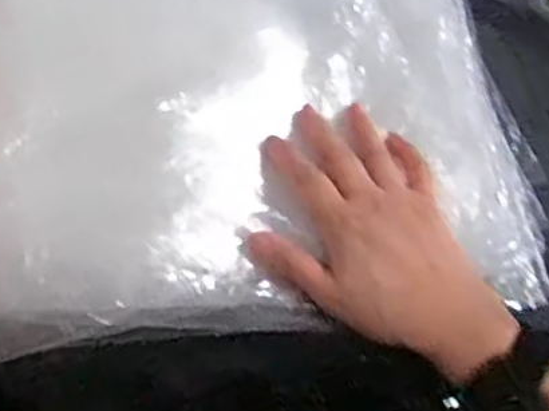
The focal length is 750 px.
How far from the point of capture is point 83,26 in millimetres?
513

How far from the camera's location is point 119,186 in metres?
0.477

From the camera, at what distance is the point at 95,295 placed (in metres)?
0.446

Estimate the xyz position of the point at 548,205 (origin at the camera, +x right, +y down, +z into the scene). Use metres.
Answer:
(0.178, -0.002, 0.530)

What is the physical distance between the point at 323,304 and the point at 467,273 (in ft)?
0.287

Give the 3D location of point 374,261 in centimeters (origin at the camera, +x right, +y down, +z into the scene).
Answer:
(5.7, 3.2, 46.4)

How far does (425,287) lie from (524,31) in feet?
0.835

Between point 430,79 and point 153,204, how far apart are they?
217 millimetres

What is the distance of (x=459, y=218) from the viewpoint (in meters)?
0.513

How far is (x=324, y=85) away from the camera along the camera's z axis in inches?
21.40

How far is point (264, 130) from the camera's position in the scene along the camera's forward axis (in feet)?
1.708

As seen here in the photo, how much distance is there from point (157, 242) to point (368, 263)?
5.05 inches

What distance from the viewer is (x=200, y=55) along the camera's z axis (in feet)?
1.751

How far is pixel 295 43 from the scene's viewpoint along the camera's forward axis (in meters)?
0.550

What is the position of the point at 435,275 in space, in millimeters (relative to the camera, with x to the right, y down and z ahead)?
(92, 39, 464)

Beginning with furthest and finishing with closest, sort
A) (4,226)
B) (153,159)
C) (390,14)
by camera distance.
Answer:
(390,14) → (153,159) → (4,226)

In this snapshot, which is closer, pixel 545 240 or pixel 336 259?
pixel 336 259

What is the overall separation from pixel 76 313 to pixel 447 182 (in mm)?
255

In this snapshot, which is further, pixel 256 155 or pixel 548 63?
pixel 548 63

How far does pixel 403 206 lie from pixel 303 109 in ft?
0.324

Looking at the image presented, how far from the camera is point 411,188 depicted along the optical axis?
50.6 cm

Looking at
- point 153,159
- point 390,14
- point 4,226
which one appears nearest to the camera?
point 4,226

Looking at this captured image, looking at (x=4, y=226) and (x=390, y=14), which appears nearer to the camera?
(x=4, y=226)
